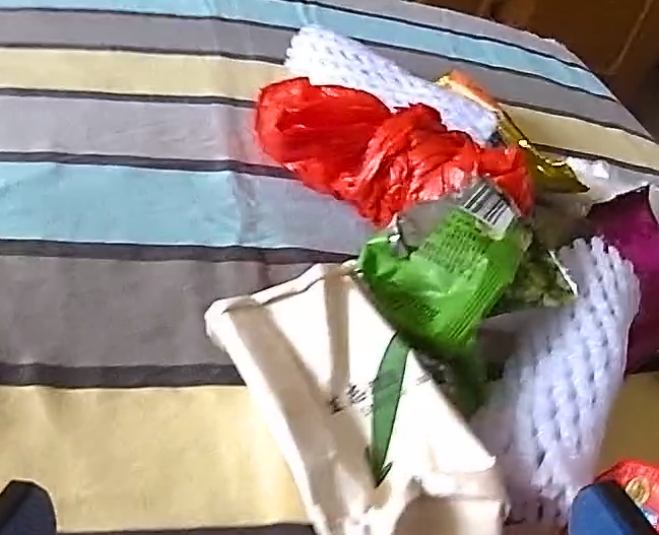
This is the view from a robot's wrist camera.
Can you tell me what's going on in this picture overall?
A jumble of packaging lies on a surface covered with a striped cloth in grey, pale blue and yellow. There is a crumpled red plastic bag, a green wrapper with a barcode, white mesh sleeves, a cream bag and a few other shiny wrappers. Two dark blue gripper tips poke in at the bottom corners.

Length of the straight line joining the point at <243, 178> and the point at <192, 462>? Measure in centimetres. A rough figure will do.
approximately 13 centimetres

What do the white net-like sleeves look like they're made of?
They seem to be made of soft plastic foam.

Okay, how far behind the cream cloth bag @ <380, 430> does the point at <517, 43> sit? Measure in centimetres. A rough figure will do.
approximately 32 centimetres

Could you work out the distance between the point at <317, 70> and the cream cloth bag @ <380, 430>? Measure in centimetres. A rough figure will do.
approximately 20 centimetres

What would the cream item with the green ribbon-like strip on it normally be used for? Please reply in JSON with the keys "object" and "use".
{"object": "cream bag", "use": "holding or carrying small things"}

